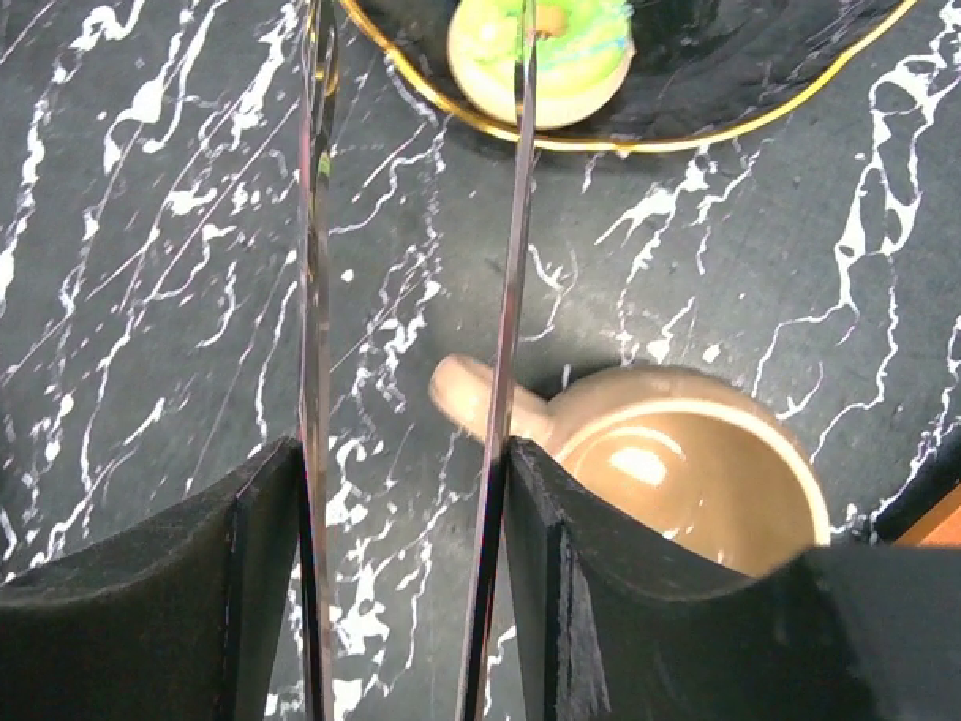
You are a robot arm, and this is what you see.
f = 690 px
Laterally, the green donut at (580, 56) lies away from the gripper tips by 6 cm right.
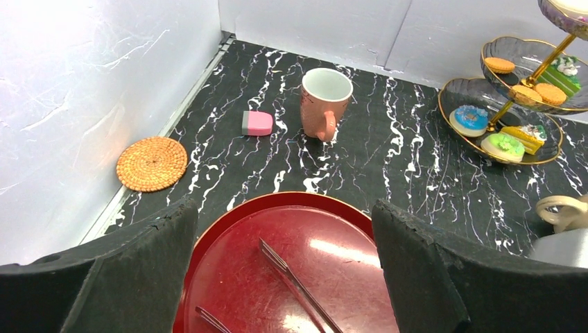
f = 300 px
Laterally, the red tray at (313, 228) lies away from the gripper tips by 4 cm right.
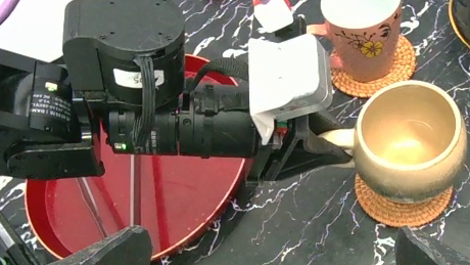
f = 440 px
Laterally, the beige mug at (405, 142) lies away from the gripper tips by 12 cm right.
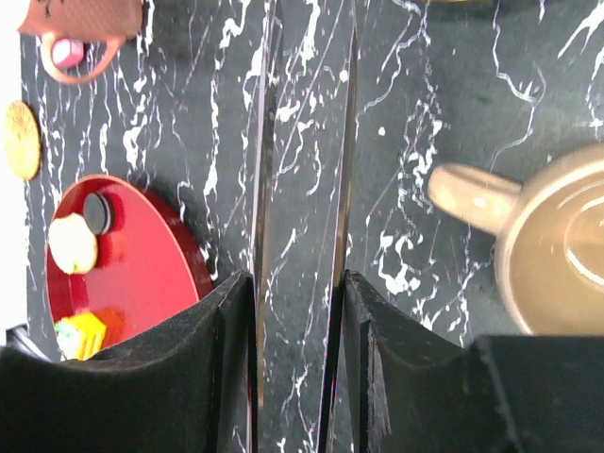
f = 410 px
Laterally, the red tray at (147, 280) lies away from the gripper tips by 17 cm left.
